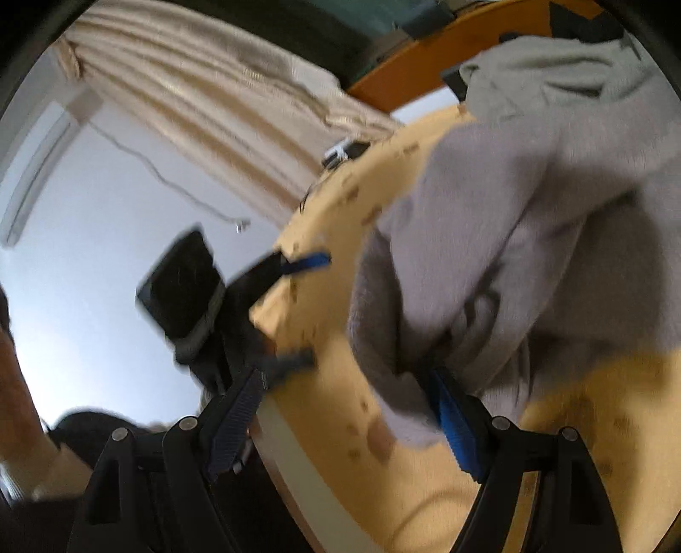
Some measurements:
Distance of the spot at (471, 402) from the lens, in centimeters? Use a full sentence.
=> From where the picture was taken, the spot at (471, 402) is about 7.5 centimeters away.
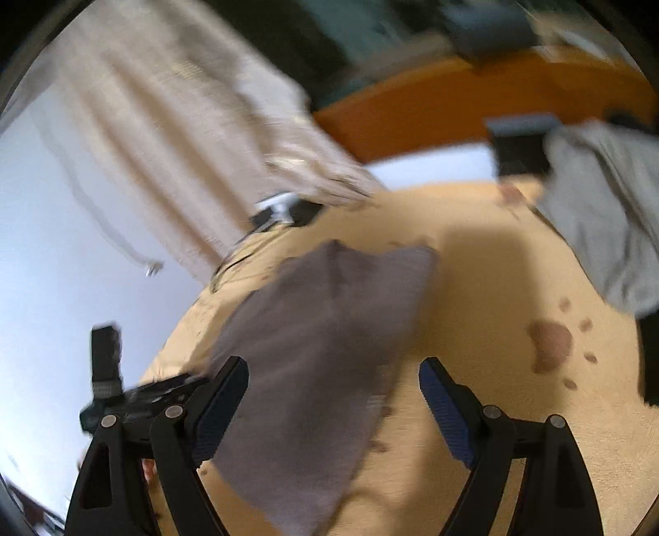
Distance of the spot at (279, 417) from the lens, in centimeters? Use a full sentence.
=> From where the picture was taken, the spot at (279, 417) is about 17.3 centimeters away.
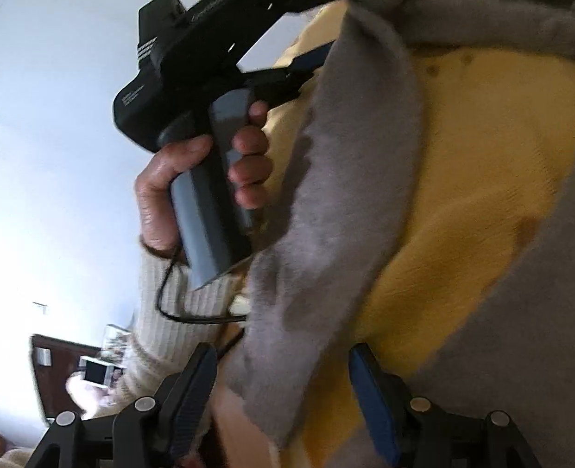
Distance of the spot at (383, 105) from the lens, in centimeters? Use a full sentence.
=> From where the picture was taken, the spot at (383, 105) is about 12.3 centimeters away.
